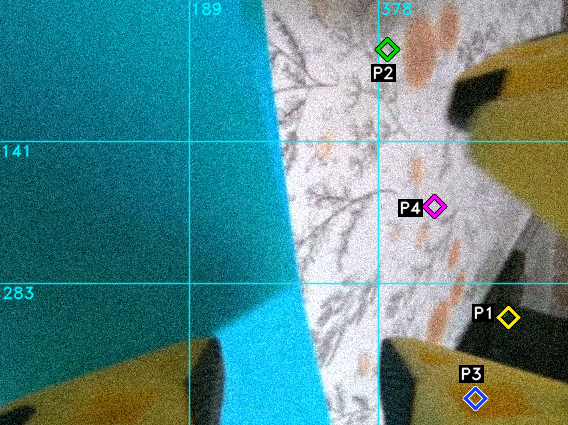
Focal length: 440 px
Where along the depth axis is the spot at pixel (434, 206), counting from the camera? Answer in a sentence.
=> Measured from the camera, the spot at pixel (434, 206) is 28.8 cm away.
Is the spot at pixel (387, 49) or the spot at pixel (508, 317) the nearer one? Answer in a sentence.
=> Checking the spot at pixel (387, 49) against the spot at pixel (508, 317), the one with less depth is the spot at pixel (387, 49).
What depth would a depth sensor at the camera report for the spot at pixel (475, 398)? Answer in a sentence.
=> Relative to the camera, the spot at pixel (475, 398) sits at a depth of 7.0 cm.
